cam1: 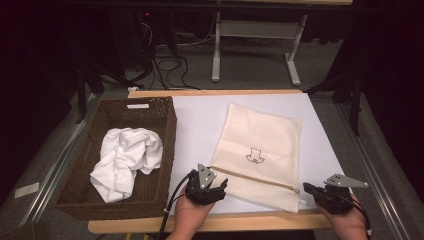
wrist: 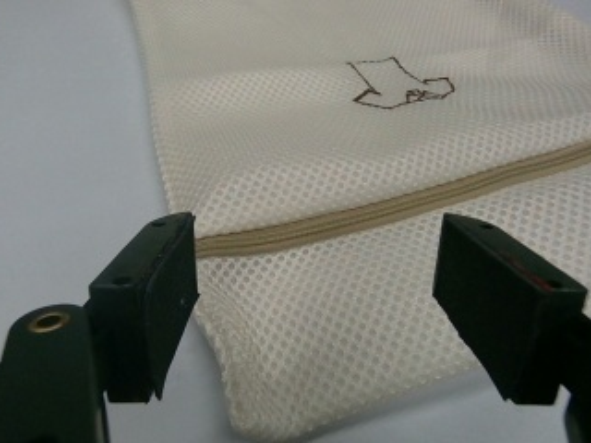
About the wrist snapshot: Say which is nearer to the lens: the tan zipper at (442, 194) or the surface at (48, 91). The tan zipper at (442, 194).
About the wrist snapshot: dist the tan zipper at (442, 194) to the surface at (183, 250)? Around 5.1 in.
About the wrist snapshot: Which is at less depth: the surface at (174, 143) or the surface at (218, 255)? The surface at (218, 255).
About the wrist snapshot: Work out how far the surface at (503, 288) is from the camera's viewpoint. Around 3.0 in.
